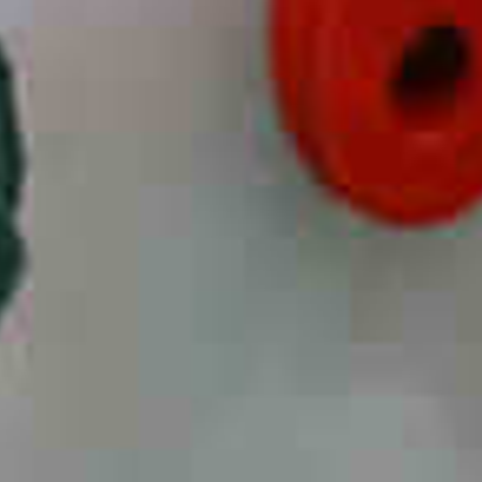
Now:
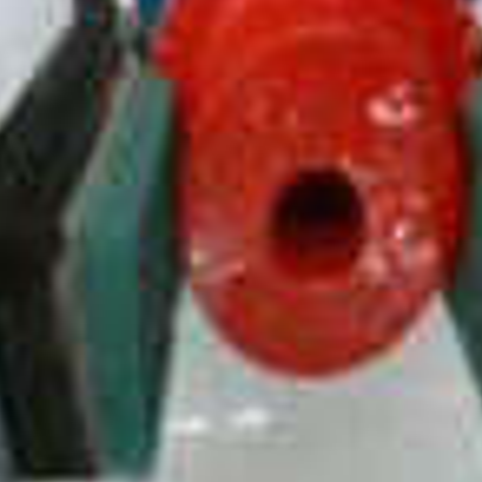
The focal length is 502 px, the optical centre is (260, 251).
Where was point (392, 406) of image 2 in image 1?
out of view
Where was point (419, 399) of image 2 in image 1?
out of view
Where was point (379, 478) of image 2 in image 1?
out of view
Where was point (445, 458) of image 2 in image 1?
out of view
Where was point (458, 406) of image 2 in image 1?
out of view
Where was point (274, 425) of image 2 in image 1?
out of view
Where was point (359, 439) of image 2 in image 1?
out of view
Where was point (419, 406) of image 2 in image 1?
out of view
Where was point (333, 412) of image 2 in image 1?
out of view
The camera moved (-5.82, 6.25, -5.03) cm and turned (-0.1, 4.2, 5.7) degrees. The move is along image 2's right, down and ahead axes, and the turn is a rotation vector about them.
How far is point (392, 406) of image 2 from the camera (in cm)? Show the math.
Same point in image 1: out of view, so can't triangulate
Estimated depth ≈ 31.2 cm
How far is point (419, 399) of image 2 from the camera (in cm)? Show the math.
Same point in image 1: out of view, so can't triangulate
Estimated depth ≈ 31.3 cm
